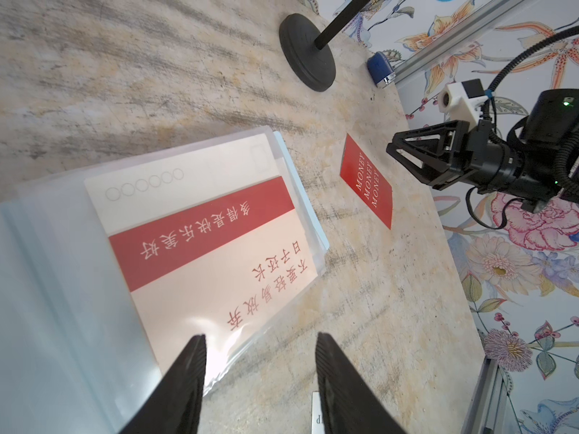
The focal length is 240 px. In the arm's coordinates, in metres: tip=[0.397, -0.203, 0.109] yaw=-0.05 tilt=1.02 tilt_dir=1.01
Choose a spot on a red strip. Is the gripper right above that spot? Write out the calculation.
Red strip: at (267, 198)
Where the gripper would land: (175, 333)
Gap right in the picture ≈ 0.053 m
Gap up in the picture ≈ 0.097 m
Picture right, in the arm's axes = (cos(yaw), sin(yaw)) = (cos(-0.05), sin(-0.05)) = (0.999, -0.050)
Picture up, in the arm's axes = (-sin(yaw), cos(yaw)) = (0.050, 0.999)
Move = gap right × picture right + gap up × picture up = 0.053 × (0.999, -0.050) + 0.097 × (0.050, 0.999) = (0.058, 0.094) m
Goal = tip + move = (0.397, -0.203) + (0.058, 0.094) = (0.455, -0.109) m
Length of the move = √(0.058² + 0.094²) = 0.110 m
Lined up (within 0.02 m)? 0.110 ≥ 0.02, so no
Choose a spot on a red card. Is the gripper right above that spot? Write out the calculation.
Red card: at (361, 175)
Where the gripper would land: (175, 333)
Gap right in the picture ≈ 0.273 m
Gap up in the picture ≈ 0.205 m
Picture right, in the arm's axes = (cos(yaw), sin(yaw)) = (cos(-0.05), sin(-0.05)) = (0.999, -0.050)
Picture up, in the arm's axes = (-sin(yaw), cos(yaw)) = (0.050, 0.999)
Move = gap right × picture right + gap up × picture up = 0.273 × (0.999, -0.050) + 0.205 × (0.050, 0.999) = (0.283, 0.191) m
Goal = tip + move = (0.397, -0.203) + (0.283, 0.191) = (0.680, -0.012) m
Length of the move = √(0.283² + 0.191²) = 0.341 m
Lined up (within 0.02 m)? 0.341 ≥ 0.02, so no
